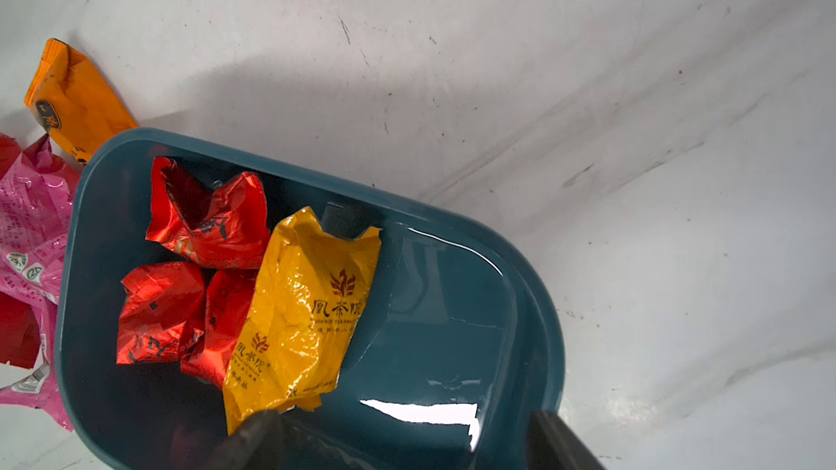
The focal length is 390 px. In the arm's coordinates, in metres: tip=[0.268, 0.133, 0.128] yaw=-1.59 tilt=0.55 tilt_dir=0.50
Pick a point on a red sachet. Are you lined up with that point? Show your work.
Red sachet: pixel (160, 331)
Where the gripper would land: (469, 320)
Error right in the picture ≈ -0.153 m
Error up in the picture ≈ -0.007 m
Picture right, in the arm's axes = (cos(yaw), sin(yaw)) = (cos(-1.59), sin(-1.59)) = (-0.019, -1.000)
Picture up, in the arm's axes = (-sin(yaw), cos(yaw)) = (1.000, -0.019)
Move = error right × picture right + error up × picture up = -0.153 × (-0.019, -1.000) + (-0.007) × (1.000, -0.019) = (-0.004, 0.153) m
New position = tip + move = (0.268, 0.133) + (-0.004, 0.153) = (0.264, 0.286) m
Length of the move = √((-0.004)² + 0.153²) = 0.153 m
Lined up (within 0.02 m)? 0.153 ≥ 0.02, so no
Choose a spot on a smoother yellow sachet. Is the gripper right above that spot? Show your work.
Smoother yellow sachet: pixel (316, 271)
Where the gripper would land: (469, 320)
Error right in the picture ≈ -0.061 m
Error up in the picture ≈ 0.027 m
Picture right, in the arm's axes = (cos(yaw), sin(yaw)) = (cos(-1.59), sin(-1.59)) = (-0.019, -1.000)
Picture up, in the arm's axes = (-sin(yaw), cos(yaw)) = (1.000, -0.019)
Move = error right × picture right + error up × picture up = -0.061 × (-0.019, -1.000) + 0.027 × (1.000, -0.019) = (0.028, 0.060) m
New position = tip + move = (0.268, 0.133) + (0.028, 0.060) = (0.296, 0.193) m
Length of the move = √(0.028² + 0.060²) = 0.066 m
Lined up (within 0.02 m)? 0.066 ≥ 0.02, so no
